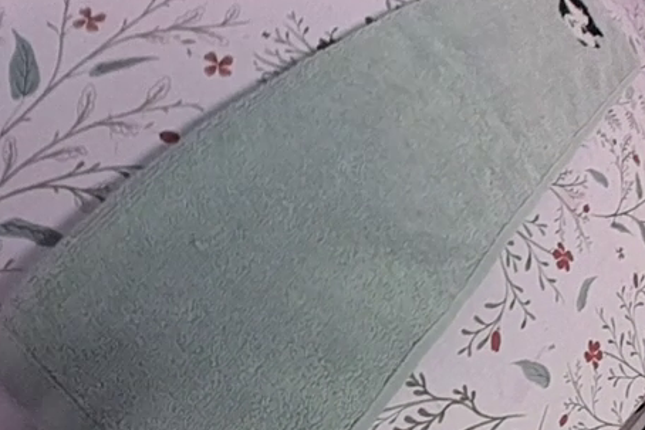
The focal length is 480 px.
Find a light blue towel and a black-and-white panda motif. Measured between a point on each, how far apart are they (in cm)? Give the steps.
Light blue towel: at (210, 342), depth ≈ 16.9 cm
Black-and-white panda motif: at (573, 12), depth ≈ 34.6 cm
Difference across the image ≈ 34.8 cm
Depth difference = 34.6 - 16.9 = 17.7 cm
Total distance = sqrt(difference across the image^2 + depth difference^2) = sqrt(34.8^2 + 17.7^2) = 39.0 cm
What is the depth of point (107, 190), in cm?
16.4
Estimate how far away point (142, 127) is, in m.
0.17
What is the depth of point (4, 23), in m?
0.15
